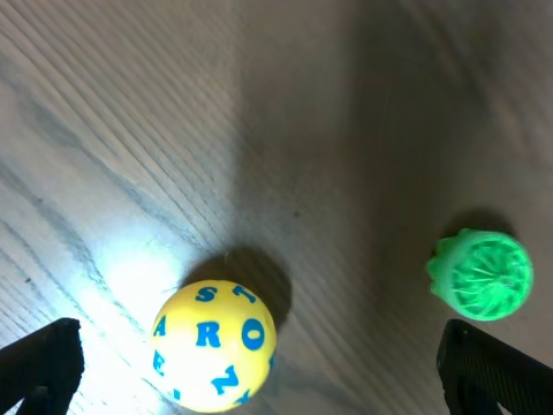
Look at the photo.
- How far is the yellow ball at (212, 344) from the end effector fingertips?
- 8.1 centimeters
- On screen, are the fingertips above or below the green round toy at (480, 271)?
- below
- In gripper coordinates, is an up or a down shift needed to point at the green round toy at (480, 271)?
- down
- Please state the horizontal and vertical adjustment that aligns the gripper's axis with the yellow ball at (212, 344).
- 1.9 centimeters left, 5.7 centimeters down
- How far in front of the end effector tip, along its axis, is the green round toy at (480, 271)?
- 10.3 centimeters
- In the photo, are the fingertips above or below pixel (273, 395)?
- above
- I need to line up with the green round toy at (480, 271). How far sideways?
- 12.8 centimeters right
